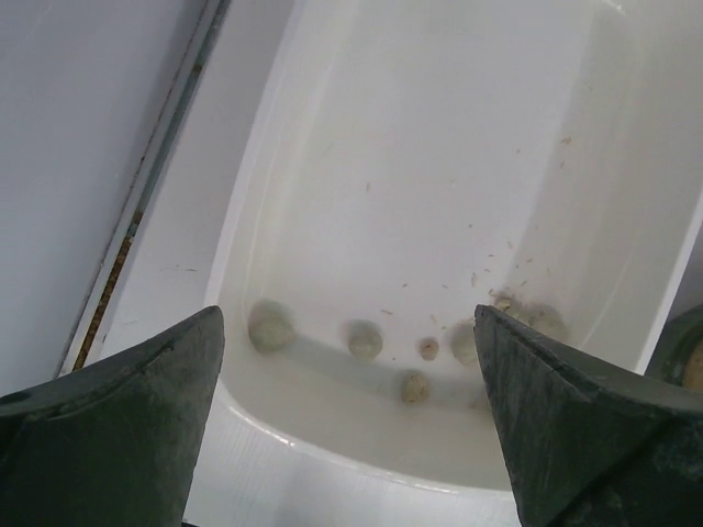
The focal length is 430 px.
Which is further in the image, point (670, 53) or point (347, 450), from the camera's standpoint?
point (670, 53)

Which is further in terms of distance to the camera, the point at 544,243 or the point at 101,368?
the point at 544,243

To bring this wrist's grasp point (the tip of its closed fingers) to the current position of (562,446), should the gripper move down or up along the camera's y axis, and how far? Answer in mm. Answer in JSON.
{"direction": "down", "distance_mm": 19}

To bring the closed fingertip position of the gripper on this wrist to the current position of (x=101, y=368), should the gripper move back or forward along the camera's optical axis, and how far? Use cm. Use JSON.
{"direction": "back", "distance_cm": 5.7}

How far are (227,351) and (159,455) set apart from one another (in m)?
0.234

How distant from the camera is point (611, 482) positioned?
0.072 metres

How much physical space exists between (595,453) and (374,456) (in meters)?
0.263

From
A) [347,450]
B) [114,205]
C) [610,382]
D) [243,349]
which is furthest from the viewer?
[114,205]

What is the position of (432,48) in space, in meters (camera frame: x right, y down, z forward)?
(0.069, -0.193, 0.380)

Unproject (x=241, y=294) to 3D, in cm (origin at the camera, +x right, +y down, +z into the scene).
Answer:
(-9.8, 2.6, 37.0)

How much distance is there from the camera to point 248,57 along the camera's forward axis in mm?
367

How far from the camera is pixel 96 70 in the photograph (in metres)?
0.280

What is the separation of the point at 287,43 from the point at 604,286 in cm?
33.3

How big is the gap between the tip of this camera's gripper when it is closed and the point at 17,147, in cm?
22.8

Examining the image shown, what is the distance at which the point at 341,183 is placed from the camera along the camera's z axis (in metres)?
0.379

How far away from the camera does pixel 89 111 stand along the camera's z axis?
0.292 metres

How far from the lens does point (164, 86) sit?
377 millimetres

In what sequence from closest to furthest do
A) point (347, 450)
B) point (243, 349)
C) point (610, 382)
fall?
point (610, 382), point (347, 450), point (243, 349)

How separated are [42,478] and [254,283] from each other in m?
0.317

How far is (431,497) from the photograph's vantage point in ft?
1.340

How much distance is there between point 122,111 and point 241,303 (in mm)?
179

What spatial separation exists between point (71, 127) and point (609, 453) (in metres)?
0.335

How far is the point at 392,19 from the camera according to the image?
0.375 m

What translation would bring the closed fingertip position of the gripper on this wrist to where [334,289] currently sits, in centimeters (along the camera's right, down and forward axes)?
(-1.6, 0.4, 23.6)

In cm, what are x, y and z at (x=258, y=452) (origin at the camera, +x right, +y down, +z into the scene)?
(-8.8, 17.3, 39.0)

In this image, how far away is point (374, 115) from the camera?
0.378 meters
